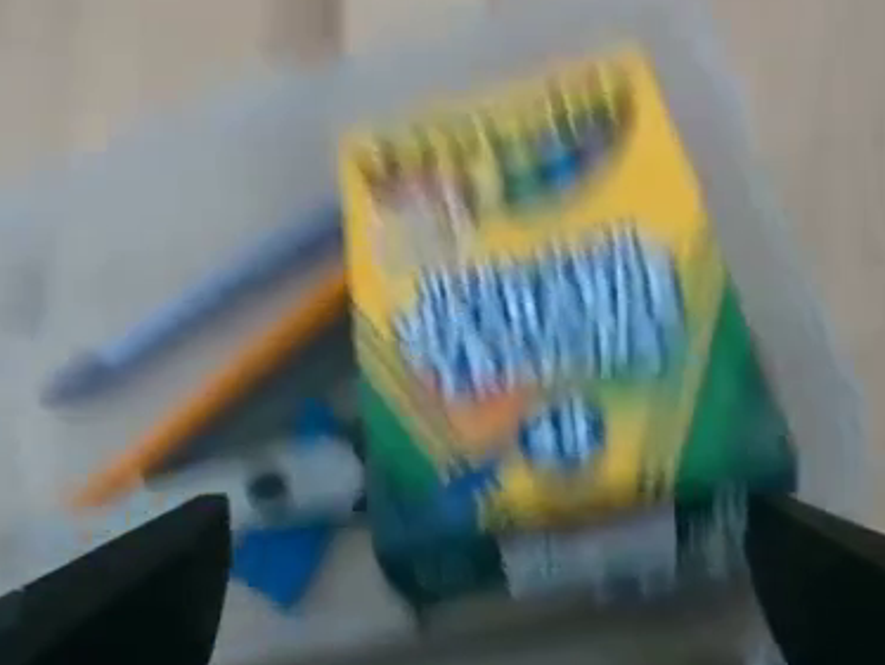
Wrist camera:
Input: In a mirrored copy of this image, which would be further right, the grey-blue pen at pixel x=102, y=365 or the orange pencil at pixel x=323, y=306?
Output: the grey-blue pen
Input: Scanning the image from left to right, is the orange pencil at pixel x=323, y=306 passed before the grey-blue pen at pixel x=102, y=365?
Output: no
